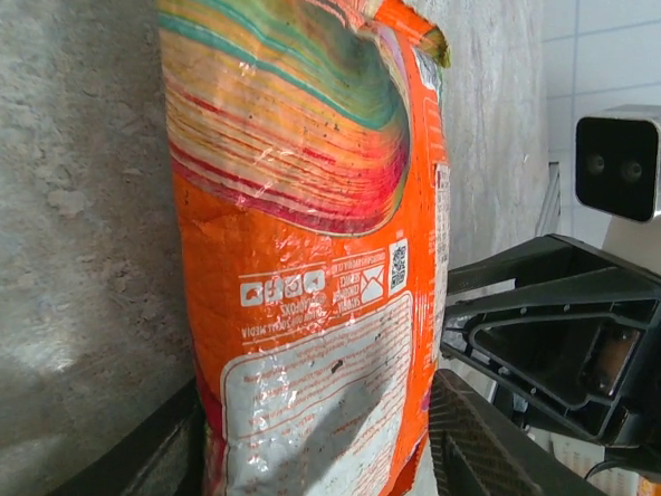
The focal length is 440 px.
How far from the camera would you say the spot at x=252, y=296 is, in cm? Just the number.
6.7
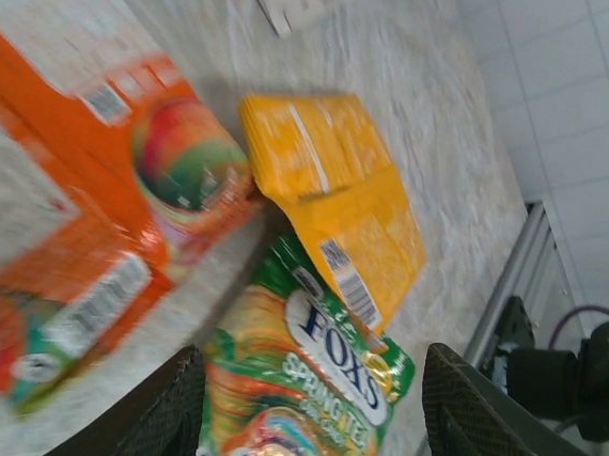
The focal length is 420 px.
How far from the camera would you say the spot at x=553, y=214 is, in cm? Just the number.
61.4
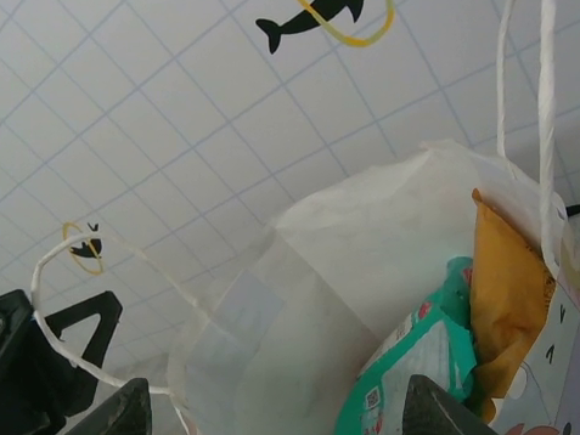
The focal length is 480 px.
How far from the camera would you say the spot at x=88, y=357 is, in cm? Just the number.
27.3
